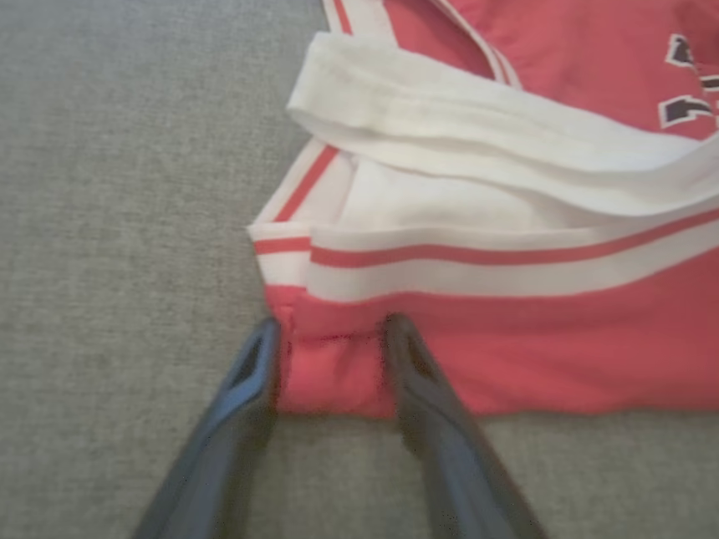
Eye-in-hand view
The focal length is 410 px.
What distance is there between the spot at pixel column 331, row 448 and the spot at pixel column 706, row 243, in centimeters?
11.3 centimeters.
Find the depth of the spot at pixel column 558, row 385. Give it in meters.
0.106 meters.
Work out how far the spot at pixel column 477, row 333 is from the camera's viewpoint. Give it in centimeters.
10.6 centimeters.
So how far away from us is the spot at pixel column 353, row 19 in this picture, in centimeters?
15.6 centimeters.
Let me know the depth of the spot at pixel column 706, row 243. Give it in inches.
4.5 inches.
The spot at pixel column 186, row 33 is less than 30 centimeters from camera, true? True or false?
True.
